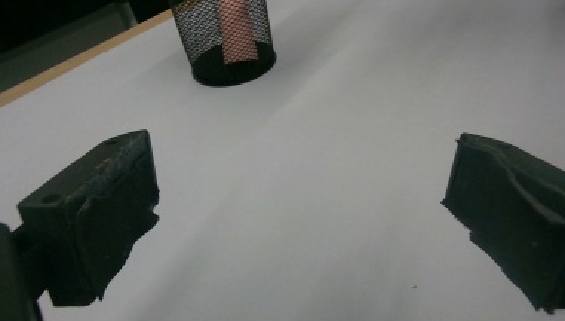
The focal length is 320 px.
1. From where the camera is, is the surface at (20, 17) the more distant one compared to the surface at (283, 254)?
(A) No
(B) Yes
(B) Yes
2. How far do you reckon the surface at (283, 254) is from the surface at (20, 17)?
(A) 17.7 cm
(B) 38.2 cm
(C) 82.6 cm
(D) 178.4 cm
(D) 178.4 cm
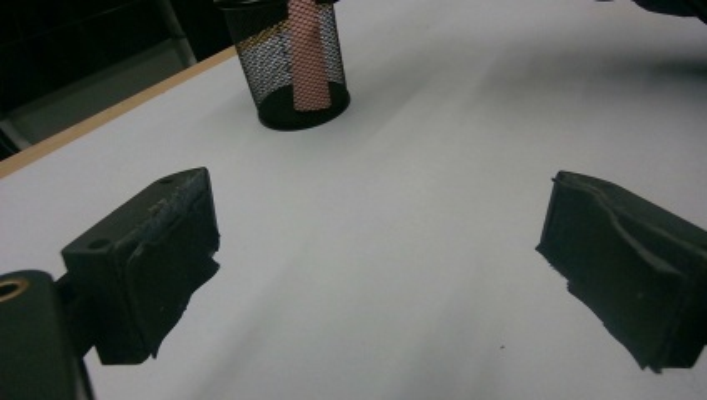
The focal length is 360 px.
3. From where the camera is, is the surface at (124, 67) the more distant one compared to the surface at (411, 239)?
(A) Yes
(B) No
(A) Yes
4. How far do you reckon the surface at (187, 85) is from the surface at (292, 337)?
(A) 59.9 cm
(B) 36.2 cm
(B) 36.2 cm
